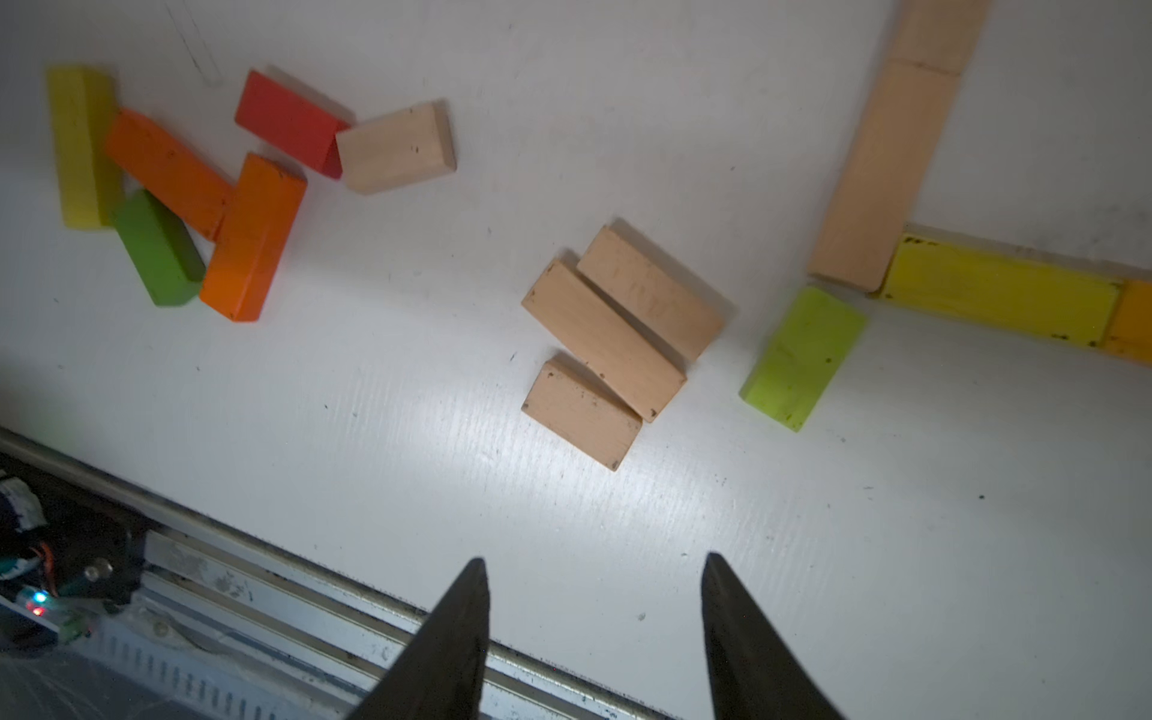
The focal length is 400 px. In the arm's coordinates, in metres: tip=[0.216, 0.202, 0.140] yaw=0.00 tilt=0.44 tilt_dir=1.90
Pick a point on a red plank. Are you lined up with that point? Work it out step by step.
Red plank: at (289, 122)
Spot straight below the gripper: (618, 443)
Error right in the picture ≈ -0.185 m
Error up in the picture ≈ 0.163 m
Picture right, in the arm's axes = (cos(yaw), sin(yaw)) = (cos(0.00), sin(0.00)) = (1.000, 0.000)
Picture up, in the arm's axes = (-sin(yaw), cos(yaw)) = (0.000, 1.000)
Move = error right × picture right + error up × picture up = -0.185 × (1.000, 0.000) + 0.163 × (0.000, 1.000) = (-0.185, 0.163) m
New position = tip + move = (0.216, 0.202) + (-0.185, 0.163) = (0.031, 0.365) m
Length of the move = √((-0.185)² + 0.163²) = 0.247 m
Lined up (within 0.02 m)? 0.247 ≥ 0.02, so no
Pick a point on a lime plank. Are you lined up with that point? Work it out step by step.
Lime plank: at (803, 358)
Spot straight below the gripper: (618, 443)
Error right in the picture ≈ 0.089 m
Error up in the picture ≈ 0.044 m
Picture right, in the arm's axes = (cos(yaw), sin(yaw)) = (cos(0.00), sin(0.00)) = (1.000, 0.000)
Picture up, in the arm's axes = (-sin(yaw), cos(yaw)) = (0.000, 1.000)
Move = error right × picture right + error up × picture up = 0.089 × (1.000, 0.000) + 0.044 × (0.000, 1.000) = (0.089, 0.044) m
New position = tip + move = (0.216, 0.202) + (0.089, 0.044) = (0.305, 0.246) m
Length of the move = √(0.089² + 0.044²) = 0.099 m
Lined up (within 0.02 m)? 0.099 ≥ 0.02, so no
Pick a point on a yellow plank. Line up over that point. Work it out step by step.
Yellow plank: at (1001, 294)
Spot straight below the gripper: (618, 443)
Error right in the picture ≈ 0.171 m
Error up in the picture ≈ 0.073 m
Picture right, in the arm's axes = (cos(yaw), sin(yaw)) = (cos(0.00), sin(0.00)) = (1.000, 0.000)
Picture up, in the arm's axes = (-sin(yaw), cos(yaw)) = (0.000, 1.000)
Move = error right × picture right + error up × picture up = 0.171 × (1.000, 0.000) + 0.073 × (0.000, 1.000) = (0.171, 0.073) m
New position = tip + move = (0.216, 0.202) + (0.171, 0.073) = (0.387, 0.275) m
Length of the move = √(0.171² + 0.073²) = 0.186 m
Lined up before the move (within 0.02 m)? 0.186 ≥ 0.02, so no
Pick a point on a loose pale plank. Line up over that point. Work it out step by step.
Loose pale plank: at (399, 147)
Spot straight below the gripper: (618, 443)
Error right in the picture ≈ -0.121 m
Error up in the picture ≈ 0.148 m
Picture right, in the arm's axes = (cos(yaw), sin(yaw)) = (cos(0.00), sin(0.00)) = (1.000, 0.000)
Picture up, in the arm's axes = (-sin(yaw), cos(yaw)) = (0.000, 1.000)
Move = error right × picture right + error up × picture up = -0.121 × (1.000, 0.000) + 0.148 × (0.000, 1.000) = (-0.121, 0.148) m
New position = tip + move = (0.216, 0.202) + (-0.121, 0.148) = (0.095, 0.350) m
Length of the move = √((-0.121)² + 0.148²) = 0.191 m
Lined up before the move (within 0.02 m)? 0.191 ≥ 0.02, so no
